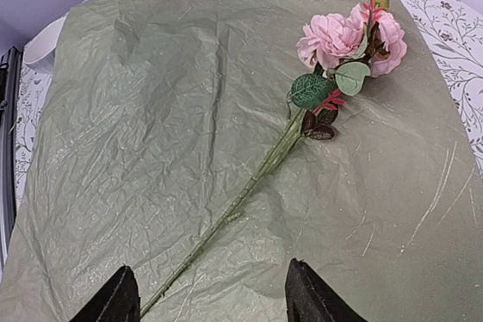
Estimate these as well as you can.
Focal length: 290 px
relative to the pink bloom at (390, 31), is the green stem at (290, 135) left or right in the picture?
left
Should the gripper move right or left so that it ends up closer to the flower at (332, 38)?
right
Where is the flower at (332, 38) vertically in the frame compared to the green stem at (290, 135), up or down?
up
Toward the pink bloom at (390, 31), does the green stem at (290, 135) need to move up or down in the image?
up
